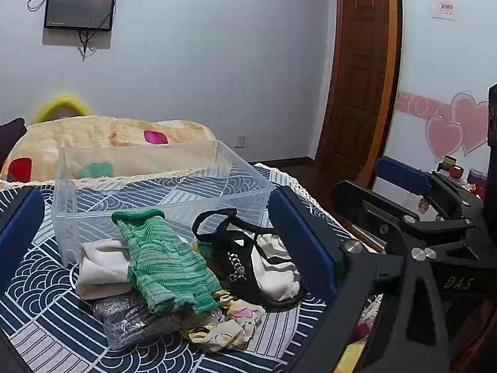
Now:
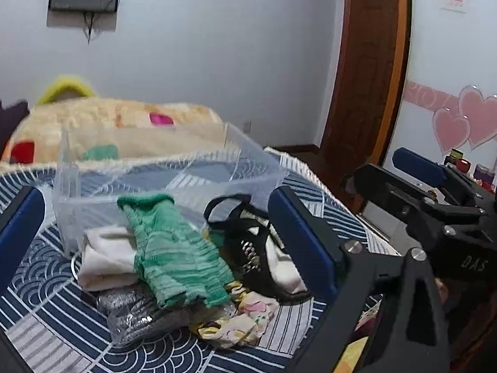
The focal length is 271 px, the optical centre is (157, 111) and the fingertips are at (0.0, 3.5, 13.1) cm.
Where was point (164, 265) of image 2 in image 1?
[155, 274]
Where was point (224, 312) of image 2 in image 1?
[212, 318]
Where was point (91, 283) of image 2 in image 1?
[88, 292]
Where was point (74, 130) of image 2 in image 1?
[70, 148]
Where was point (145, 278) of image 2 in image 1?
[138, 286]
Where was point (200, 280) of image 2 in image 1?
[189, 288]
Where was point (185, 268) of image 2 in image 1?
[174, 277]
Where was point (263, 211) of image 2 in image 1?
[249, 224]
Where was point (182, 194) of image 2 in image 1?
[173, 209]
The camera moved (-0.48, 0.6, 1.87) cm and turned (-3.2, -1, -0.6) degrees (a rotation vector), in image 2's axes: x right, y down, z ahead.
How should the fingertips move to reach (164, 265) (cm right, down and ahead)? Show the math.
Match in image 1: (155, 274)
Lens distortion: too large to triangulate
Depth ≈ 16.5 cm
Right of the camera ≈ 0.5 cm
Down from the camera ≈ 10.6 cm
Offset = (right, down, depth) - fingertips = (0.5, 10.6, 16.5) - (0.0, 3.5, 13.1) = (0.5, 7.1, 3.4) cm
Between the fingers? no
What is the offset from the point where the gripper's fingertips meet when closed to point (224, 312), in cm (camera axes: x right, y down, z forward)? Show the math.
Match in image 1: (212, 318)
Lens distortion: too large to triangulate
Depth ≈ 16.1 cm
Right of the camera ≈ 5.1 cm
Down from the camera ≈ 15.4 cm
Offset = (right, down, depth) - fingertips = (5.1, 15.4, 16.1) - (0.0, 3.5, 13.1) = (5.1, 11.9, 3.0) cm
Between the fingers? no
